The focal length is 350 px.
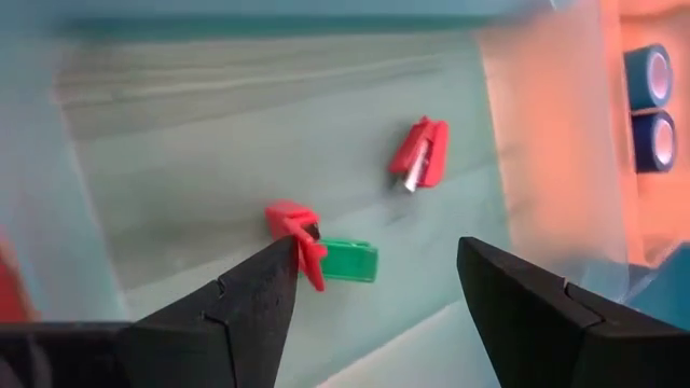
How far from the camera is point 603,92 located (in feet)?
0.699

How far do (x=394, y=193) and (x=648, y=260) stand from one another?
0.190m

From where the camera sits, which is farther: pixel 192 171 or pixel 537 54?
pixel 537 54

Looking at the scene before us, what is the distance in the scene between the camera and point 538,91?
0.246m

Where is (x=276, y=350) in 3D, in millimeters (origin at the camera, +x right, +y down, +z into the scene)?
(-18, 38, 87)

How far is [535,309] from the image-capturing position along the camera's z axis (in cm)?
6.9

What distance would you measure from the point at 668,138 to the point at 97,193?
1.576 ft

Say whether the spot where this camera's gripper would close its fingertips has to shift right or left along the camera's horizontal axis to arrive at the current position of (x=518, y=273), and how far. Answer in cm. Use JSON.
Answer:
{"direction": "right", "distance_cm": 2.9}

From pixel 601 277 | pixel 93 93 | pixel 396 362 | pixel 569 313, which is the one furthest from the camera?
pixel 601 277

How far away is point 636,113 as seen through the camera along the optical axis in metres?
0.347

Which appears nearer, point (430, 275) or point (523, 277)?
point (523, 277)

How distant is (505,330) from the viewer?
0.081 metres

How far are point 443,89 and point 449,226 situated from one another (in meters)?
0.087

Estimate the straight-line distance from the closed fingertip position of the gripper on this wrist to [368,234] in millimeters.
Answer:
82

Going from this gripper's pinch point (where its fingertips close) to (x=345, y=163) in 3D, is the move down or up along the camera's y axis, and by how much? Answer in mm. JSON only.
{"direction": "up", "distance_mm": 37}

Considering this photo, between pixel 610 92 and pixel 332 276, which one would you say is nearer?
pixel 332 276

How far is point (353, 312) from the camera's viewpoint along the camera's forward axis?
0.187 meters

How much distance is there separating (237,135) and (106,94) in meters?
0.050

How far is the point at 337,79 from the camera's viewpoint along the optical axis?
0.588 feet

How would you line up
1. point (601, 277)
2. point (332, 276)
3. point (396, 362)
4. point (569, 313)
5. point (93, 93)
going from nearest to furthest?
1. point (569, 313)
2. point (93, 93)
3. point (332, 276)
4. point (396, 362)
5. point (601, 277)

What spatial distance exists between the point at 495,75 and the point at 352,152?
0.440 feet

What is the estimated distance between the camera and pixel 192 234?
0.477ft

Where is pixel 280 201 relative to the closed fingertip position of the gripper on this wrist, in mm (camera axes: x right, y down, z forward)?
(-41, -17, 56)

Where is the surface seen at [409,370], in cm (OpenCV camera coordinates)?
(3.7, 10.3, 20.8)

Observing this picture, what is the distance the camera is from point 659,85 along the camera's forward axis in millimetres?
338

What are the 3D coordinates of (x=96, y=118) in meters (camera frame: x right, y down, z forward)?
(-0.092, -0.029, 0.127)

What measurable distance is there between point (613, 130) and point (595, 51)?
0.050m
